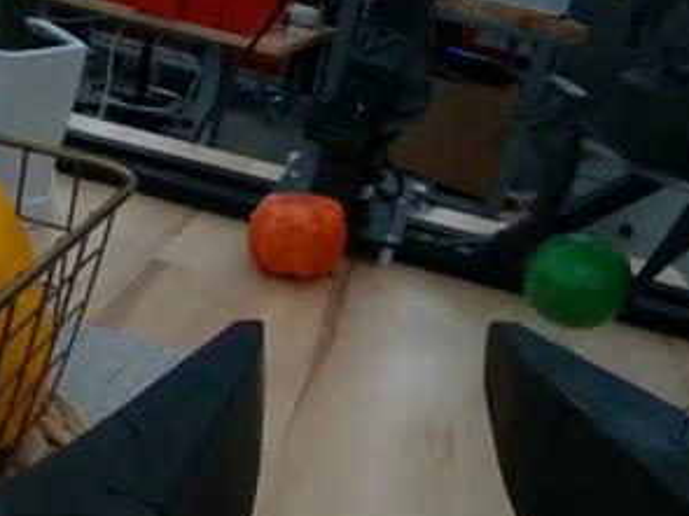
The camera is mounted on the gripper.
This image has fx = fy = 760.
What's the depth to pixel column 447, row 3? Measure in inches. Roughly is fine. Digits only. 89
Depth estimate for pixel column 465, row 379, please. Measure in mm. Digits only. 520
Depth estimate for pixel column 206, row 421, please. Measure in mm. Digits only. 73
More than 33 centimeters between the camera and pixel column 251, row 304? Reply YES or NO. YES
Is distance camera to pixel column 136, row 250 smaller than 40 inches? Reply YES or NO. YES
